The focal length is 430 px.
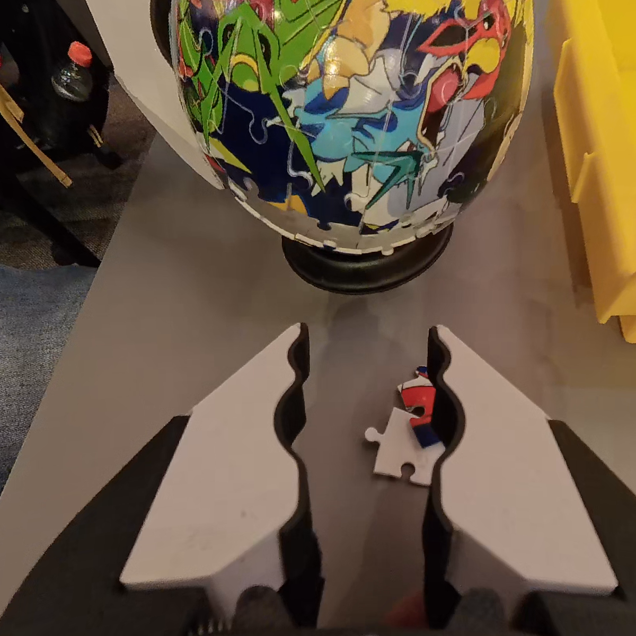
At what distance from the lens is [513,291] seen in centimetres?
19.1

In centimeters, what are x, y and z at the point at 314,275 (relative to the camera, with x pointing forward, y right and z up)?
(20.2, 0.0, 1.7)

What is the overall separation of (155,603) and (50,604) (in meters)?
0.014

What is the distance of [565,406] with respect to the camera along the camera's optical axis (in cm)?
15.5

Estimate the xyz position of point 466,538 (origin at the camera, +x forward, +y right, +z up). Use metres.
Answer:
(0.062, 0.024, -0.036)

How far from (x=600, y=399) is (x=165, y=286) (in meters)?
0.219

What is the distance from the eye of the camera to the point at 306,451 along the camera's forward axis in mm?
173

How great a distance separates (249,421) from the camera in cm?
9.1

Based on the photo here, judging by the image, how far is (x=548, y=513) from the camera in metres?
0.064

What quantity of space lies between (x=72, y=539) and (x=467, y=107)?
13.4cm

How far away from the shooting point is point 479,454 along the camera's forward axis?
78mm

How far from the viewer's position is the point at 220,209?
273 mm

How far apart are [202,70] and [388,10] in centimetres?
5.6

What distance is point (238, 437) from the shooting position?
0.285 ft

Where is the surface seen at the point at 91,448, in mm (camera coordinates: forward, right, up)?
(200, -101, -61)

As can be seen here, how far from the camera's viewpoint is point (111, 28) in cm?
19.1
